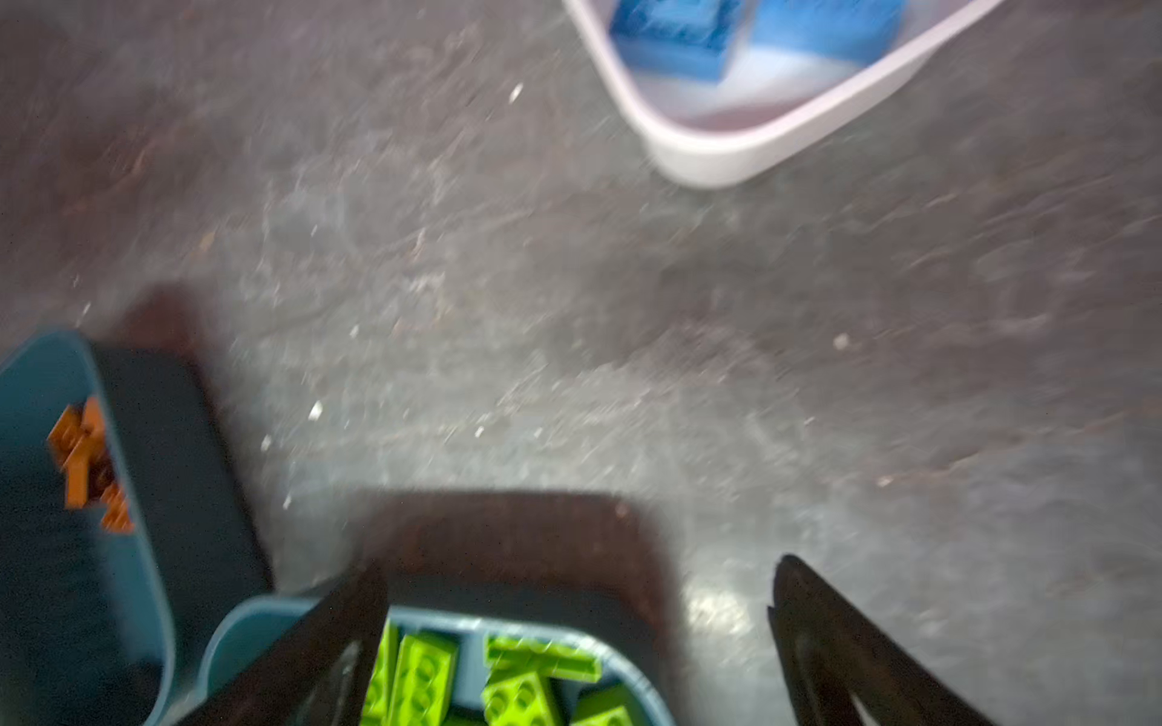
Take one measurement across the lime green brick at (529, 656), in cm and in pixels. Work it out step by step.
Physical size ≈ 6.5 cm
Endpoints: (485, 650), (601, 666)
Size in the image = sqrt((601 - 485)^2 + (666 - 650)^2) = 117 px
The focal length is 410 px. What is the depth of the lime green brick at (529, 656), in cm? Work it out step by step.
Distance from the camera = focal length * physical size / size in the image = 410 * 6.5 / 117 = 22.8 cm
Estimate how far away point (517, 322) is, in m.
0.249
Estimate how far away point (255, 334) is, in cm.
30.1
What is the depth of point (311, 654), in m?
0.070
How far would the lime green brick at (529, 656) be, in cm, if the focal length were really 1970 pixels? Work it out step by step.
Distance from the camera = focal length * physical size / size in the image = 1970 * 6.5 / 117 = 109.4 cm
